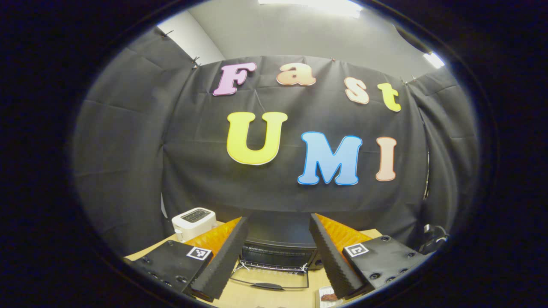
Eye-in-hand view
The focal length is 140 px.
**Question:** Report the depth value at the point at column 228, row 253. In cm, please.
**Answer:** 7.6 centimeters

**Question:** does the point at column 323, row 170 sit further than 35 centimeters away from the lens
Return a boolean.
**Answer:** true

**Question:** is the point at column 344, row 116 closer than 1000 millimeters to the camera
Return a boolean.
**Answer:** true

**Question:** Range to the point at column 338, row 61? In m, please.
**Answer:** 0.669 meters

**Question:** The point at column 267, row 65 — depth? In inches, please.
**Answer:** 29.0 inches

